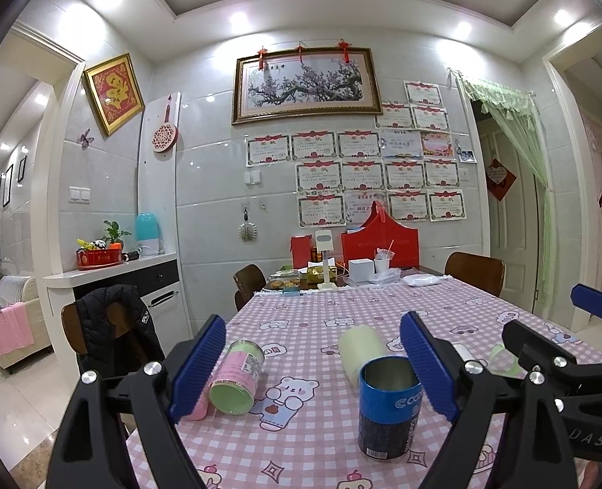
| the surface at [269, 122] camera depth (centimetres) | 145 |
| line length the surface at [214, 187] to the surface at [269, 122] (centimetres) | 54 |
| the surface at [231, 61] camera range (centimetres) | 144 |
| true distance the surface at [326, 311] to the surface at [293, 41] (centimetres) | 183 |
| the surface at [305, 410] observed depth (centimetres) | 30 |
